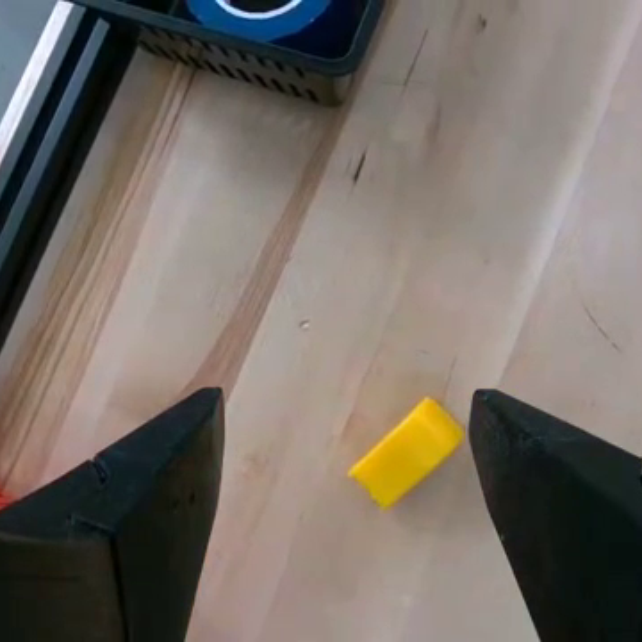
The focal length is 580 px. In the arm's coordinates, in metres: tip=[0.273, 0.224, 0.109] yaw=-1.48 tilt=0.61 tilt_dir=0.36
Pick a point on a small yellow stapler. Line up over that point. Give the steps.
Small yellow stapler: pixel (405, 452)
Where the gripper would land: (377, 443)
Gap right in the image ≈ 0.009 m
Gap up in the image ≈ -0.004 m
Image right, in the arm's axes = (cos(yaw), sin(yaw)) = (cos(-1.48), sin(-1.48)) = (0.091, -0.996)
Image up, in the arm's axes = (-sin(yaw), cos(yaw)) = (0.996, 0.091)
Move = gap right · image right + gap up · image up = 0.009 · (0.091, -0.996) + (-0.004) · (0.996, 0.091) = (-0.003, -0.009) m
New position = tip + move = (0.273, 0.224) + (-0.003, -0.009) = (0.270, 0.215) m
Distance to move = √((-0.003)² + (-0.009)²) = 0.009 m
Lined up to begin with (within 0.02 m)? 0.009 < 0.02, so yes
